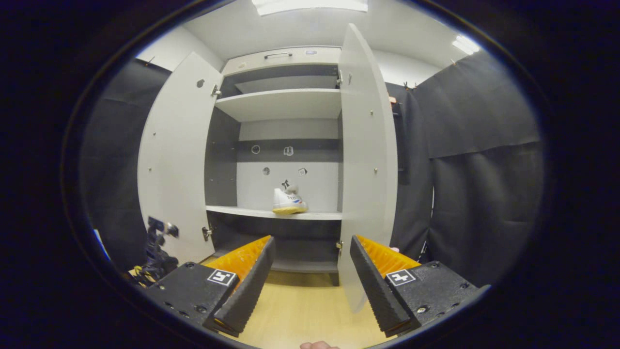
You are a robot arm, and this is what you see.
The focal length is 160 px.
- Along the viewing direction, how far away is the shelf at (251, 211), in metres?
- about 0.451 m
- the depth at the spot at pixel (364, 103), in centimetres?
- about 23.5 cm
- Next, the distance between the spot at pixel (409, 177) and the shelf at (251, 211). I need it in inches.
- about 38.2 in
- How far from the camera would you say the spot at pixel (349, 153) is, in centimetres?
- about 36.3 cm
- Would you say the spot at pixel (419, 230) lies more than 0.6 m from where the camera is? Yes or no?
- yes
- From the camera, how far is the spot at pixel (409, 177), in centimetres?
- about 90.2 cm
